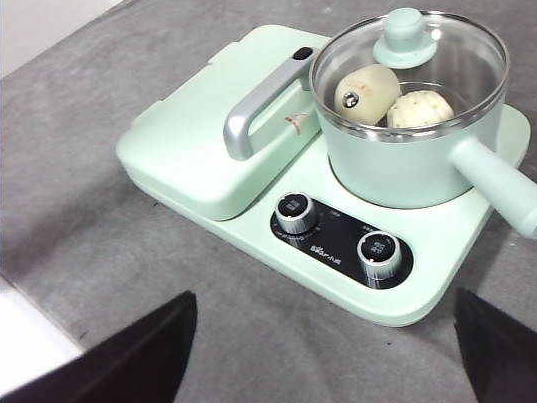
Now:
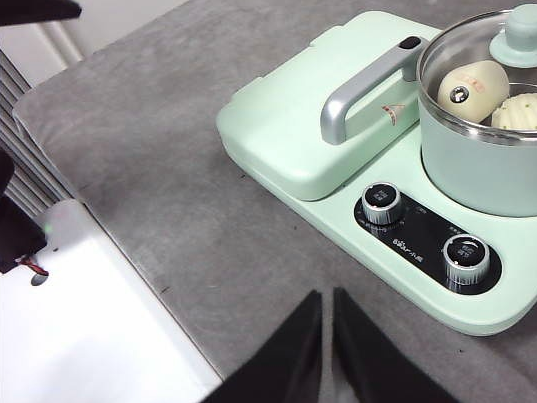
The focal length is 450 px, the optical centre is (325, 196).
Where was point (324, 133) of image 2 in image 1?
[230, 150]
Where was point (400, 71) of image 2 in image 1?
[297, 81]
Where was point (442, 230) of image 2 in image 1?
[356, 230]
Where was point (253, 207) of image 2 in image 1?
[170, 235]
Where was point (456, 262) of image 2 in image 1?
[371, 259]
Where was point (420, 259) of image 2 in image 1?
[338, 262]
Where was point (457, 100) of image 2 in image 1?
[349, 105]
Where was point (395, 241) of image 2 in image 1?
[313, 248]
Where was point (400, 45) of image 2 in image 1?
[294, 56]
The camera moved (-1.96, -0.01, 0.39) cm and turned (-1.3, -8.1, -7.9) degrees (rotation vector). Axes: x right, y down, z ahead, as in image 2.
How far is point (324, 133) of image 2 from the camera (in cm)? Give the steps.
Same point in image 1: (230, 150)
Lens distortion: small
With the camera's turn undone = (230, 150) rotated by (1.3, 8.1, 7.9) degrees = (302, 133)
Shift in x = 302 - 324 = -22 px
Pixels from centre = 302 - 325 = -23 px
Depth = (focal length * move right - pixels from centre * move ahead) / shift = (450 * (-1.96) - (-23) * 0.39) / (-22) = (-882 - (-8.97)) / (-22) = -873.03 / (-22) = 39.7 cm
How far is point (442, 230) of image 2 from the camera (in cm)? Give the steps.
Same point in image 1: (356, 230)
Lens distortion: small
With the camera's turn undone = (356, 230) rotated by (1.3, 8.1, 7.9) degrees = (416, 229)
Shift in x = 416 - 442 = -26 px
Pixels from centre = 416 - 325 = 91 px
Depth = (focal length * move right - pixels from centre * move ahead) / shift = (450 * (-1.96) - 91 * 0.39) / (-26) = (-882 - 35.49) / (-26) = -917.49 / (-26) = 35.3 cm
